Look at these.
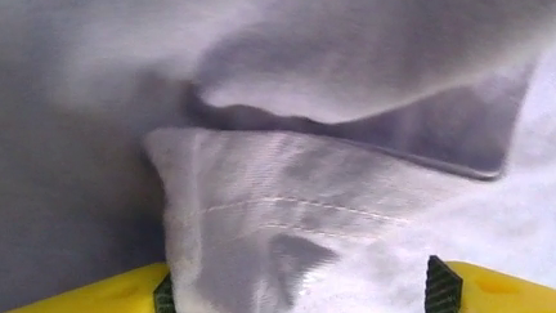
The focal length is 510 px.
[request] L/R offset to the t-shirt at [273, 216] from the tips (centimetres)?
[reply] 0.8cm to the left
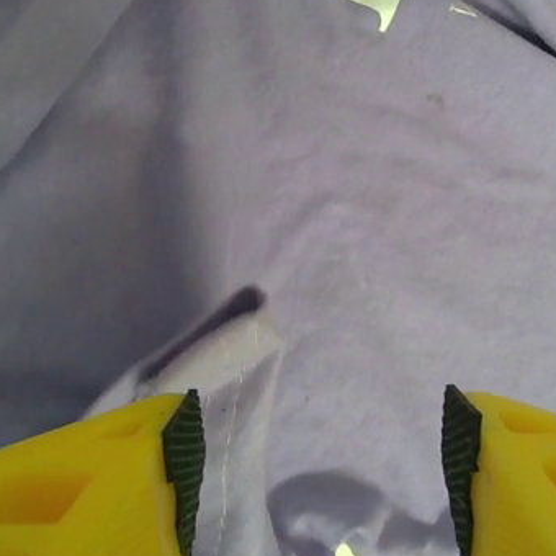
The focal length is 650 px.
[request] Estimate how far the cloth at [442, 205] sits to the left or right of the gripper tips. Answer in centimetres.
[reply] 3.9cm to the right
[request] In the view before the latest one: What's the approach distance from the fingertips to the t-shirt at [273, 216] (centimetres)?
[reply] ~2.3cm
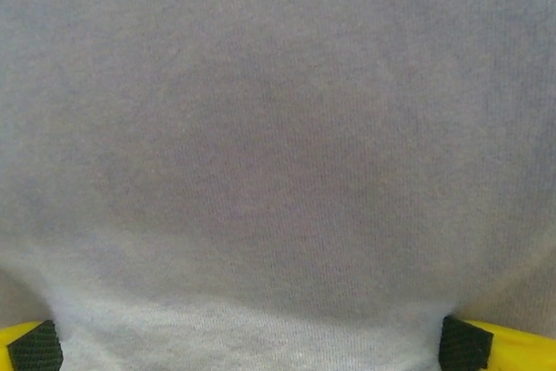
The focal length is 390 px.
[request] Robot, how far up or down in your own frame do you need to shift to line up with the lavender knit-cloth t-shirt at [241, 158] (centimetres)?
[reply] 4.2cm up
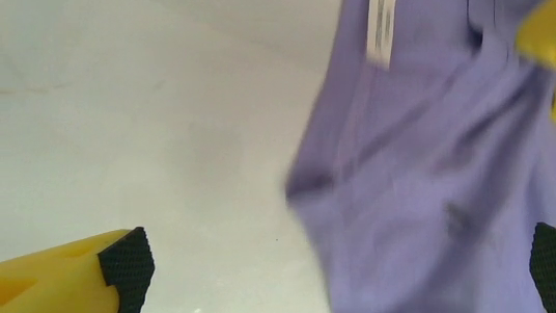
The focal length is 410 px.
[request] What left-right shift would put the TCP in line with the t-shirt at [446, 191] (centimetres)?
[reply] 5.5cm to the right
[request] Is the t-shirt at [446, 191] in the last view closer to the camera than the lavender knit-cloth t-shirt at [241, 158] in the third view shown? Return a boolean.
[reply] false
